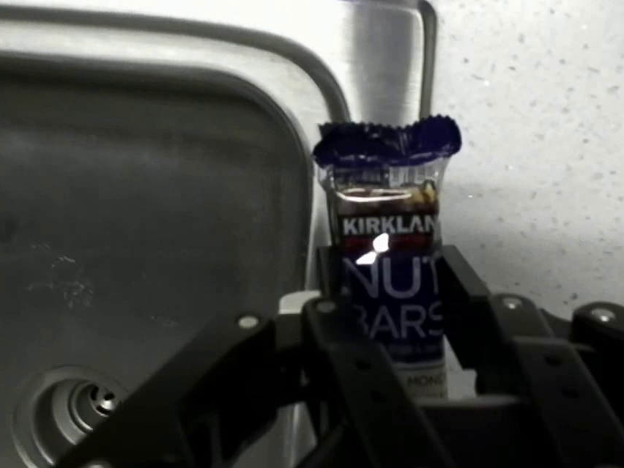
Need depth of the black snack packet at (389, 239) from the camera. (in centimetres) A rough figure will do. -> 16 cm
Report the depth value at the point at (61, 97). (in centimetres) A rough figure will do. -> 37 cm
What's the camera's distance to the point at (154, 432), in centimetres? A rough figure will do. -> 9 cm
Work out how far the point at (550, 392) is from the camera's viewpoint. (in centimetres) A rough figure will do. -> 9 cm
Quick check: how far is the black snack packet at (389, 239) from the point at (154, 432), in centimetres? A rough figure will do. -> 9 cm
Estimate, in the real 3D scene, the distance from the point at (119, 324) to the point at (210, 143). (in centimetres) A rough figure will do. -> 16 cm
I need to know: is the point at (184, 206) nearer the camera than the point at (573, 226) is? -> no
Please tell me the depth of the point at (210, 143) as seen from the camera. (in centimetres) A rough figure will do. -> 37 cm
